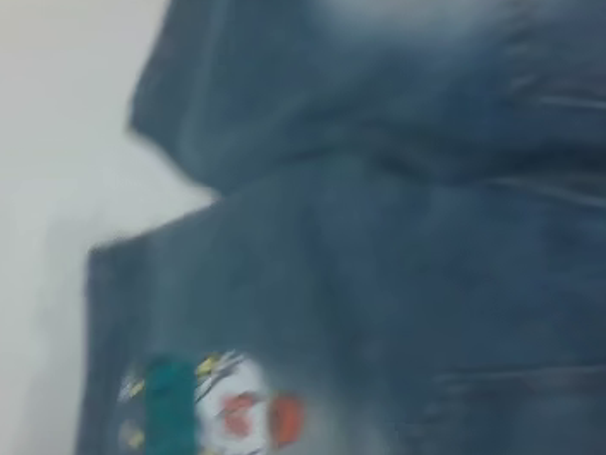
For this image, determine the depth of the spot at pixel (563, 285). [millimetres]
363 mm
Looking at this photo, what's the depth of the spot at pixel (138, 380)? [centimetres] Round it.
54 cm
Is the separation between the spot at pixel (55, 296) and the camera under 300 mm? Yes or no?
no
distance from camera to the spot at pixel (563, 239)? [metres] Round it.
0.36 m
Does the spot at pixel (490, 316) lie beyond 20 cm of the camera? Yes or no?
yes
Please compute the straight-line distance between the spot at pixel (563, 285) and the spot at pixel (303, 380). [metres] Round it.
0.13 m
